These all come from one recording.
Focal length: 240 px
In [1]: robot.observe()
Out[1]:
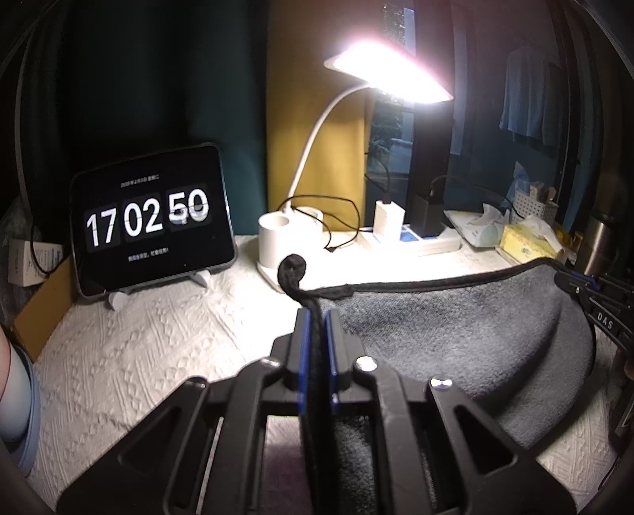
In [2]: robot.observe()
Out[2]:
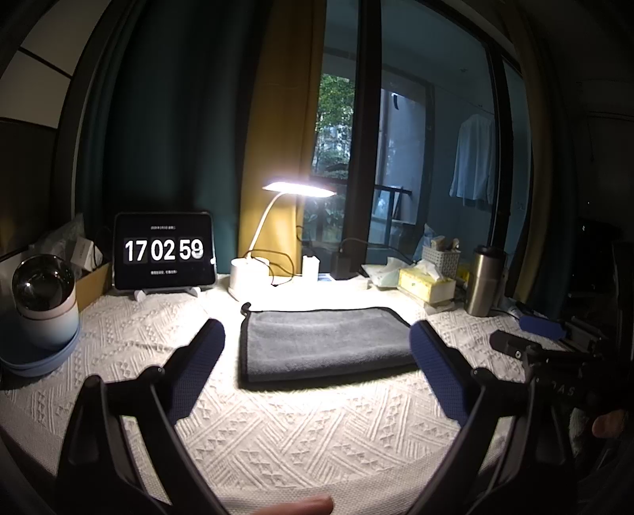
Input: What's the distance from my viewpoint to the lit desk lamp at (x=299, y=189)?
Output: 41.7 cm
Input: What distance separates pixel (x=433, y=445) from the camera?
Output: 17.9 cm
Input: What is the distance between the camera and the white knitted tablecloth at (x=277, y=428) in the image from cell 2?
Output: 21.1 cm
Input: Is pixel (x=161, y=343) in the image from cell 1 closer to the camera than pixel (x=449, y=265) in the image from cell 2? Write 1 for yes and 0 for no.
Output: 1
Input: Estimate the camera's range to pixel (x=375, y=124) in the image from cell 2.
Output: 70.0 cm
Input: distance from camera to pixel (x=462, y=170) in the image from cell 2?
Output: 174.5 cm
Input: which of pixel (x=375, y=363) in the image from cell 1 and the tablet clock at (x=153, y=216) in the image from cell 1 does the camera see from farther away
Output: the tablet clock at (x=153, y=216) in the image from cell 1
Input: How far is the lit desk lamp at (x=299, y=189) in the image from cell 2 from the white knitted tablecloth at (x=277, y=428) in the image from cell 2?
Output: 36.6 cm
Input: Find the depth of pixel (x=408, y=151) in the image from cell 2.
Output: 243.7 cm
